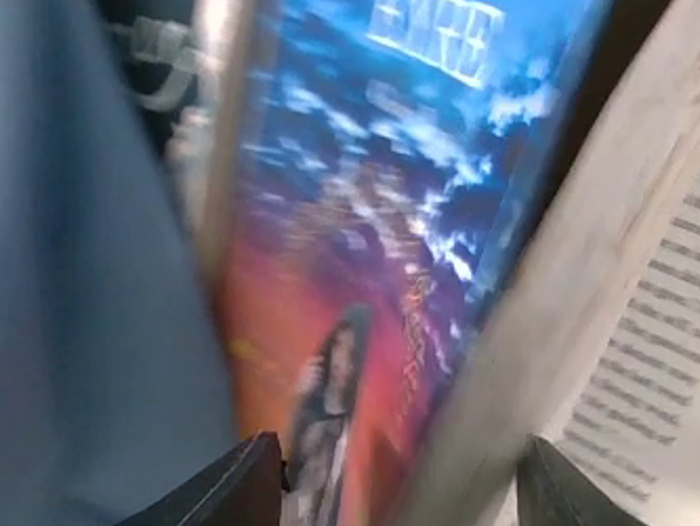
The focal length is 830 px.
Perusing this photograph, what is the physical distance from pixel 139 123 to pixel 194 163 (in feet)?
0.079

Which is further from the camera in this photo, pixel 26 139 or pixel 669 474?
pixel 26 139

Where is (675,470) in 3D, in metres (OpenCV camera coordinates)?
(0.077, 0.049, 0.186)

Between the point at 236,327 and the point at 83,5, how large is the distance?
0.316 feet

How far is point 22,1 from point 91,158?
41mm

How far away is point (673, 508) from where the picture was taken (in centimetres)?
18.7

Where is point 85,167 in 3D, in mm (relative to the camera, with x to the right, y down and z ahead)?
(-69, -25, 228)

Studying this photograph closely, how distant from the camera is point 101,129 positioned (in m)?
0.231

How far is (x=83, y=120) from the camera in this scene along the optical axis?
0.230 m

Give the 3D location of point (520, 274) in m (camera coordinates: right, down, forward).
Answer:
(0.031, 0.002, 0.149)

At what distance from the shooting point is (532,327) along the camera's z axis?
0.150m

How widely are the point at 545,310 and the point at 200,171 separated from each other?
0.363 feet

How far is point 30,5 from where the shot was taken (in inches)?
8.85

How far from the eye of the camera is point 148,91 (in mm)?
241

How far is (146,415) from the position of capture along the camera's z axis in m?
0.219

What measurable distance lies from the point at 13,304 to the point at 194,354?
0.148 ft

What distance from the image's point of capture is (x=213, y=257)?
22.3 centimetres

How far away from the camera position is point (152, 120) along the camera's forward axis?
0.240 meters

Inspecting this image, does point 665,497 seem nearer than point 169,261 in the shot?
Yes
